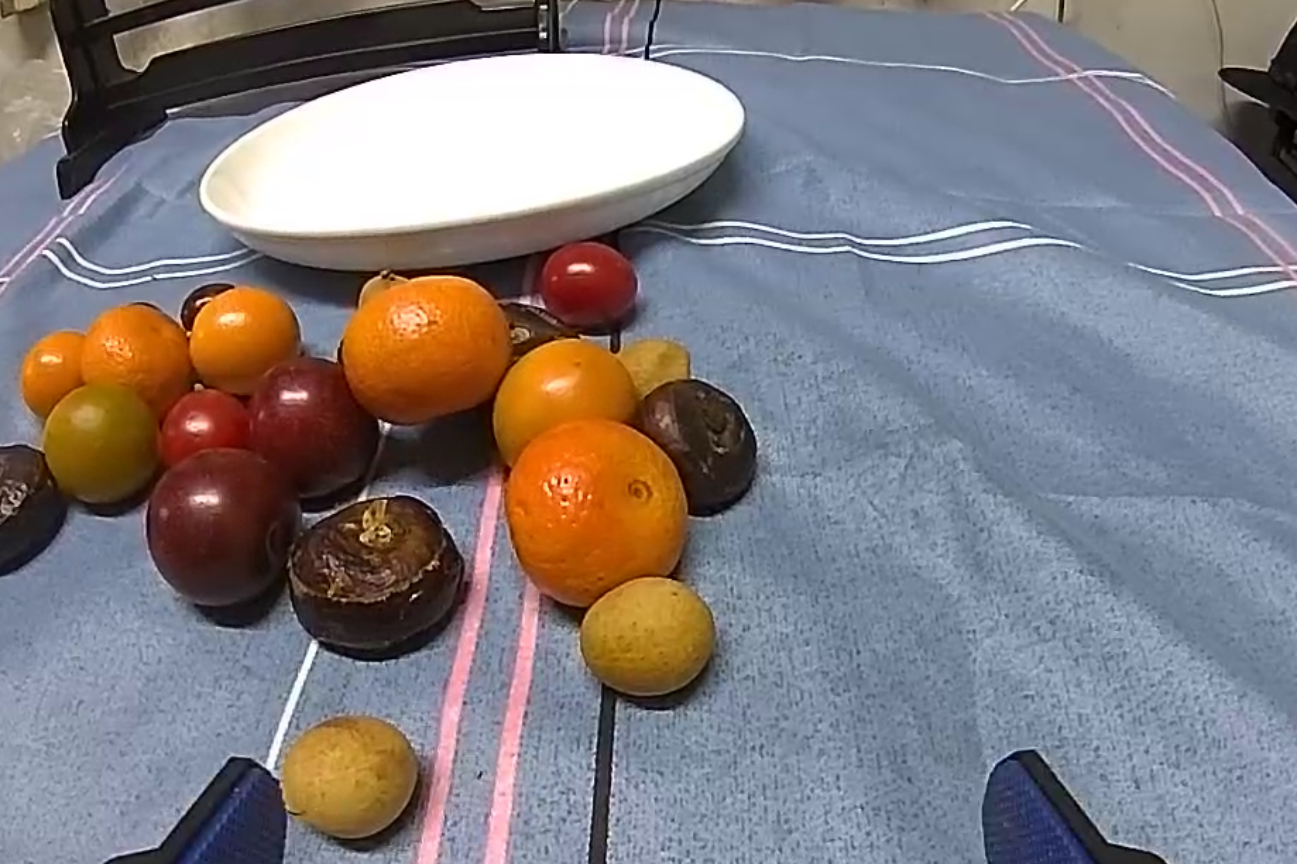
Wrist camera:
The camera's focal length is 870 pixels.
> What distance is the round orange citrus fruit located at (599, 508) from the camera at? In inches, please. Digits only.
7.3
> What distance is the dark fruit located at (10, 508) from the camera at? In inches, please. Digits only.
8.4
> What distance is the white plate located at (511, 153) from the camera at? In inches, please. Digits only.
16.2
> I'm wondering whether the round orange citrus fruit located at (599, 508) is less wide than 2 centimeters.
No
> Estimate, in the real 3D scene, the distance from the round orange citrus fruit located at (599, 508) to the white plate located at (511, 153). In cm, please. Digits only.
29.5
